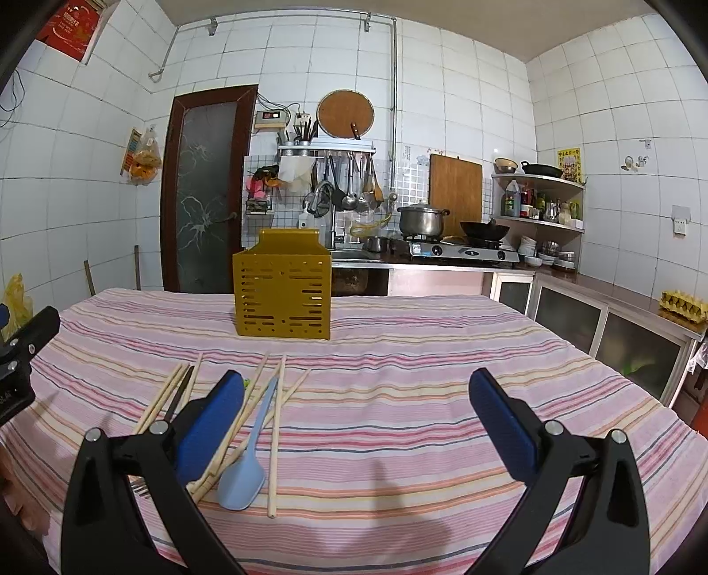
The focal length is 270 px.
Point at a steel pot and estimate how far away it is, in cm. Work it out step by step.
Pixel: (419, 218)
Endpoints: (400, 219), (443, 221)
Size in the image = √((443 − 400)² + (221 − 219)²) = 43 px
Physical size ≈ 23.3 cm
Distance from the camera = focal length × physical size ÷ size in the image = 270 × 23.3 ÷ 43 = 146.3 cm
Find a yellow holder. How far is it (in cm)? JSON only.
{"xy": [283, 276], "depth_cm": 39.6}
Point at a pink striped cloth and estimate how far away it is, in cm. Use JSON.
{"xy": [392, 476], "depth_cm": 17.1}
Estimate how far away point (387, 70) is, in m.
1.47
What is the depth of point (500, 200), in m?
1.82
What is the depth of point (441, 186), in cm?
171.8
